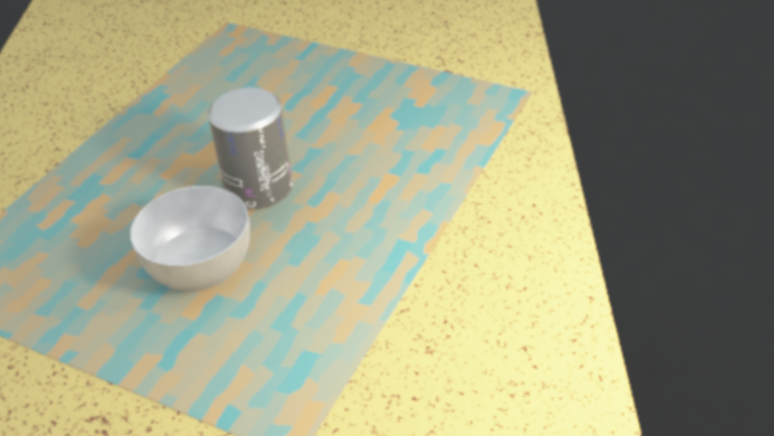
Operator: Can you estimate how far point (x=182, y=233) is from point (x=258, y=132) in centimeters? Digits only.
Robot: 13.5
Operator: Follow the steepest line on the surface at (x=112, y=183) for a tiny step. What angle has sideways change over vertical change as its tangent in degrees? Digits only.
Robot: 90
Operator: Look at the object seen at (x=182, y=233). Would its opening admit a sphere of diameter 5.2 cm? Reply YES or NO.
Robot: YES
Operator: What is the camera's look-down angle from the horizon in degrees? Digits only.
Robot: 42
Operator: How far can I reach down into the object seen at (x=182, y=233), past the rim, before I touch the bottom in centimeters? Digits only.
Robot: 4.5
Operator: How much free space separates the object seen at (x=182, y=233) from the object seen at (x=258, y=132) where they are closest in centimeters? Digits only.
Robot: 2.5
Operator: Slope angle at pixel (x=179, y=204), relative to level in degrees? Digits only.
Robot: 84
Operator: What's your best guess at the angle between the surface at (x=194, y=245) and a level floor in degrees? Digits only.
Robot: 0
